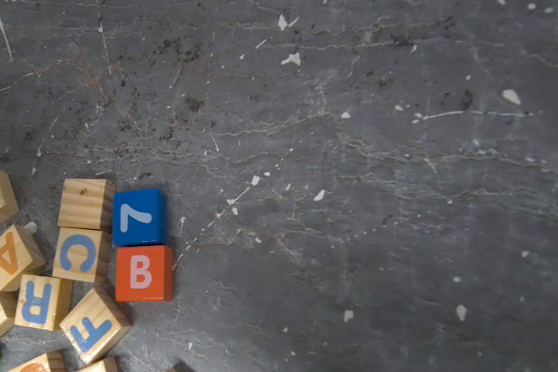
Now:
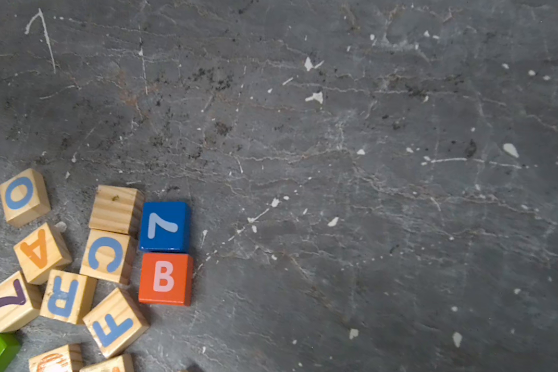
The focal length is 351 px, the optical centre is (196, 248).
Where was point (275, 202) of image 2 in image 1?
[256, 179]
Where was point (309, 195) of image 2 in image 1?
[292, 168]
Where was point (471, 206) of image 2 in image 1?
[470, 164]
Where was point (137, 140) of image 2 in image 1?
[103, 126]
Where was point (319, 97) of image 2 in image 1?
[296, 59]
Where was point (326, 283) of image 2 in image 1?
[315, 263]
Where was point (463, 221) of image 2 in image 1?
[462, 181]
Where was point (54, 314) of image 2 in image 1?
[30, 322]
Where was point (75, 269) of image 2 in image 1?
[48, 272]
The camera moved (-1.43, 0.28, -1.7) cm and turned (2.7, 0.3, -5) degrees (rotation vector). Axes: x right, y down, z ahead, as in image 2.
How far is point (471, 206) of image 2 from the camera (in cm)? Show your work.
Match in image 1: (470, 164)
Lens distortion: small
Without the rotation = (470, 164) rotated by (-2.7, -0.3, 5) degrees = (470, 205)
Parallax in x = 470 - 471 = -1 px, too small to triangulate
Estimated depth: about 19.6 cm
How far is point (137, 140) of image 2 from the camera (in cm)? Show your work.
Match in image 1: (103, 126)
Lens distortion: small, but non-square pixels can throw off triangulation
Estimated depth: about 25.8 cm
